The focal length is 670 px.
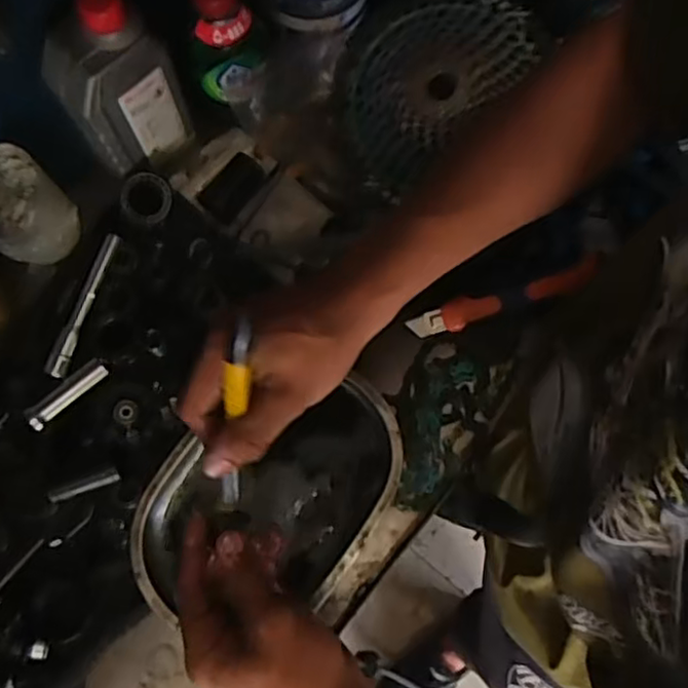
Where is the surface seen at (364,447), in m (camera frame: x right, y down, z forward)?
(0.016, 0.083, 0.542)

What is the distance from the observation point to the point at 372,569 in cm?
51.9

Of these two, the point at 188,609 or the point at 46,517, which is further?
the point at 46,517

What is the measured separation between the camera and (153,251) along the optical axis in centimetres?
57.5

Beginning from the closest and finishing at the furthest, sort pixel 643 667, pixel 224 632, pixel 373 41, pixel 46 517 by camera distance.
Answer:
pixel 643 667 → pixel 224 632 → pixel 46 517 → pixel 373 41

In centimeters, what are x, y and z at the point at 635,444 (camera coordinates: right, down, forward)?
(13.1, 4.5, 30.3)

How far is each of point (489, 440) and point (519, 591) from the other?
0.364 feet

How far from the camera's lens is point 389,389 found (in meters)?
0.543

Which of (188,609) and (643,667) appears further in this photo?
(188,609)

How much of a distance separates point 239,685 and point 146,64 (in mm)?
412

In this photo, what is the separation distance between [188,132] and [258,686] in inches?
17.50

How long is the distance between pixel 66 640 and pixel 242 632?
19.0 centimetres

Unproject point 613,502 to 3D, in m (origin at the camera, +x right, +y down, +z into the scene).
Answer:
(0.125, 0.073, 0.312)

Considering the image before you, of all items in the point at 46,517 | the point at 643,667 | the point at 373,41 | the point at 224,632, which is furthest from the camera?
the point at 373,41

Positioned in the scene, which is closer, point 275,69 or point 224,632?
point 224,632

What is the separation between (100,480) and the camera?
1.689ft

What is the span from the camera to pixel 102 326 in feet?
1.800

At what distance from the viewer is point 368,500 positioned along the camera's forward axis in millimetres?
528

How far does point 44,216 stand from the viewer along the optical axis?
0.543 m

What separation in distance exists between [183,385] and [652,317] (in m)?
0.368

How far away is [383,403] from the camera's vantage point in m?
0.535

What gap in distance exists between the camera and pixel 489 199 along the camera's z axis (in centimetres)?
39.5

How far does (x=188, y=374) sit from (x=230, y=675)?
248 millimetres
